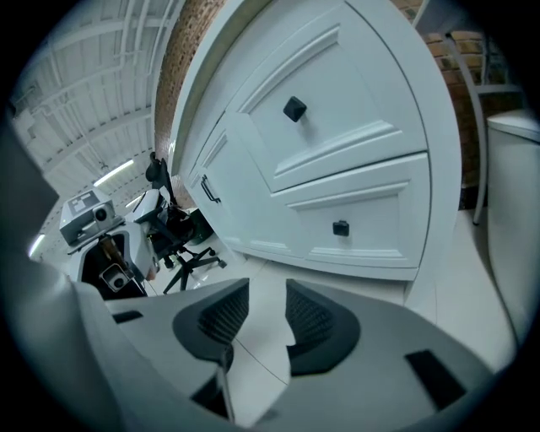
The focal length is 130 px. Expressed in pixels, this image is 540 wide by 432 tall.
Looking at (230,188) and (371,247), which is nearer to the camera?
(371,247)

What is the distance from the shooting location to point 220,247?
1.326 meters

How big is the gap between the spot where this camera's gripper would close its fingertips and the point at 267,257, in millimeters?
438

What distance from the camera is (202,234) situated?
1.838 metres

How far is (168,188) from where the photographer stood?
82.3 cm

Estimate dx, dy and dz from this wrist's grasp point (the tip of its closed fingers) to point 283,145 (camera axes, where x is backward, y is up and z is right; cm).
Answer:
(-11.1, 17.9, 3.0)

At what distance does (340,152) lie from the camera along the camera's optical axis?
0.164m

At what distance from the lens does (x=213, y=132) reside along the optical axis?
0.297 meters

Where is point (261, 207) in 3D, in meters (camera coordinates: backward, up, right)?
(-0.357, 0.017, -0.024)

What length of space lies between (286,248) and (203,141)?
0.431 meters

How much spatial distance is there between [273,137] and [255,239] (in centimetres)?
38.3

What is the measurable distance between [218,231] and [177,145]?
0.528 meters

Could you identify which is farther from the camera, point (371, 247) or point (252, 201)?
point (252, 201)

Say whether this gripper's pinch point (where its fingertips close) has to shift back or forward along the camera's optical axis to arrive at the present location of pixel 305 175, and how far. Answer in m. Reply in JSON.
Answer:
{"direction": "forward", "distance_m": 0.118}

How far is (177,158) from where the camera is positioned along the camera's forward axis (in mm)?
491

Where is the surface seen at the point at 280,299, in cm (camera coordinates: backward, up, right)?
(-50.9, -38.7, 4.5)

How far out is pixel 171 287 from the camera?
2.897 ft

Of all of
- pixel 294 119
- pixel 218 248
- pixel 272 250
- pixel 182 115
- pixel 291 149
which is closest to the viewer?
pixel 294 119

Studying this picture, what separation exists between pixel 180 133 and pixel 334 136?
47.3 centimetres

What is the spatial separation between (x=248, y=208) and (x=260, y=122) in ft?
0.825

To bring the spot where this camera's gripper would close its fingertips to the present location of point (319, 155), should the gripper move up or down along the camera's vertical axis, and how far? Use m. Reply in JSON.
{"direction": "up", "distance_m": 0.146}

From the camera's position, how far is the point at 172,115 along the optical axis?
107.1cm

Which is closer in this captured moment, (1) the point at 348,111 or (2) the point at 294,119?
(1) the point at 348,111

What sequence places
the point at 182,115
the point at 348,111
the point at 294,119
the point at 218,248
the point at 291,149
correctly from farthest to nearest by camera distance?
the point at 218,248
the point at 182,115
the point at 291,149
the point at 294,119
the point at 348,111

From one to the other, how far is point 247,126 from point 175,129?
0.306m

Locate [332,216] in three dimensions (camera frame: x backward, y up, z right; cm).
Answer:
(-23.8, -0.5, 12.2)

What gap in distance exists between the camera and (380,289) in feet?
1.069
